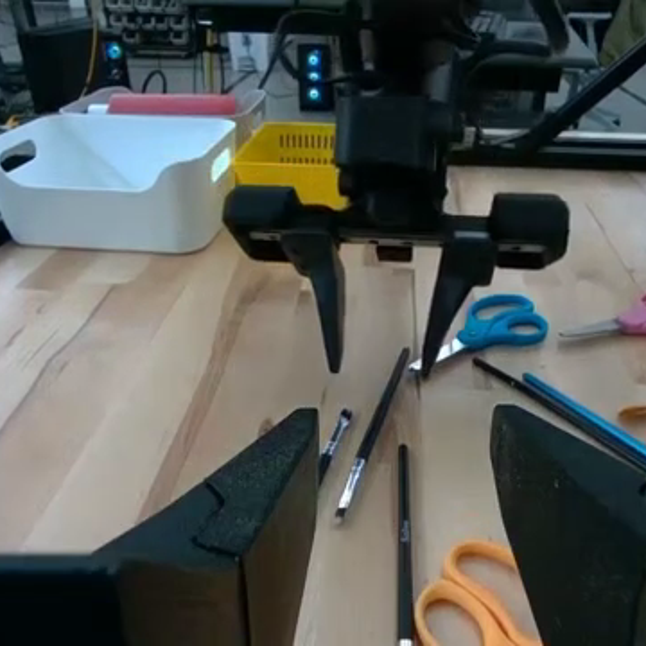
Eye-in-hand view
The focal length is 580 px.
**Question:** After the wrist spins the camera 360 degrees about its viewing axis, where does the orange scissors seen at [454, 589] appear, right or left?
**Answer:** right

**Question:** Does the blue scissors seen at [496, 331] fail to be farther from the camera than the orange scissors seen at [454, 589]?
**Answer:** no

